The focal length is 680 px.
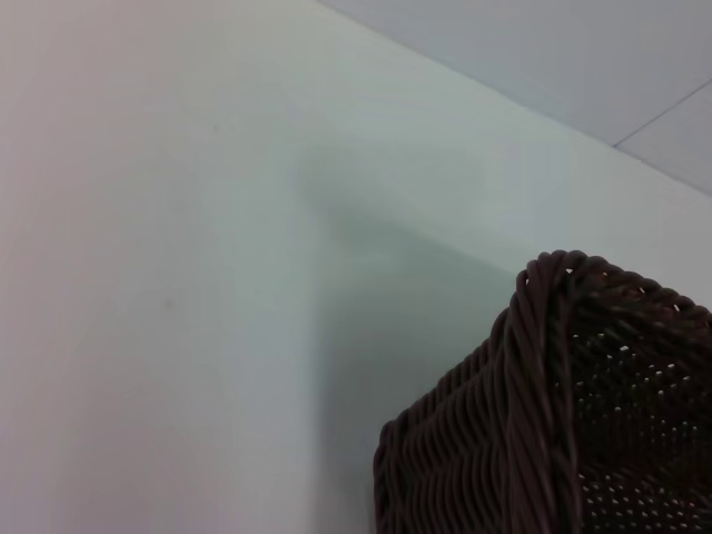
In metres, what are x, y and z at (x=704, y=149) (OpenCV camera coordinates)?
(0.290, -0.098, 0.557)

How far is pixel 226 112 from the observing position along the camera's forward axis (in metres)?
0.328

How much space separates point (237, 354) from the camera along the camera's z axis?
0.271 meters

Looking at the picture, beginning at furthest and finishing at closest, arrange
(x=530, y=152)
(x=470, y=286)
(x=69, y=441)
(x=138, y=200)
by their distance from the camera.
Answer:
(x=530, y=152), (x=470, y=286), (x=138, y=200), (x=69, y=441)

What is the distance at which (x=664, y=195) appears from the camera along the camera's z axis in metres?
0.579

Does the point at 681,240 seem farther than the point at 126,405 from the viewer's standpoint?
Yes

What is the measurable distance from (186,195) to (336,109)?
0.397ft

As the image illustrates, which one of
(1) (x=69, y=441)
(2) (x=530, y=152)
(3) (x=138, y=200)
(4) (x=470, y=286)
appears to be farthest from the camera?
(2) (x=530, y=152)

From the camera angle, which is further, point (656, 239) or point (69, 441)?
point (656, 239)

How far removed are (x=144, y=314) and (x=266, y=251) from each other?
0.067 m

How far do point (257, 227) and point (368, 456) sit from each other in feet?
0.367

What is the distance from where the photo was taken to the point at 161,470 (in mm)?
234

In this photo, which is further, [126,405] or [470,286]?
[470,286]

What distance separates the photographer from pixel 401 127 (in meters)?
0.406

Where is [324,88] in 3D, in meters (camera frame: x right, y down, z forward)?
(-0.014, -0.102, 0.380)

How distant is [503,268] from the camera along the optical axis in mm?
401

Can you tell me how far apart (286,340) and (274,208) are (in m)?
0.067

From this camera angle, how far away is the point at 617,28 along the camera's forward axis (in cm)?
43.4

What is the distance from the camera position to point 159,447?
0.777 ft

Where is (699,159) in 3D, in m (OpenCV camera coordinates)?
(0.293, -0.092, 0.572)

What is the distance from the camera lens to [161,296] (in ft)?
0.865

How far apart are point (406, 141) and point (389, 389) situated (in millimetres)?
162

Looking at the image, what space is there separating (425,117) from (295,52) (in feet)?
0.308
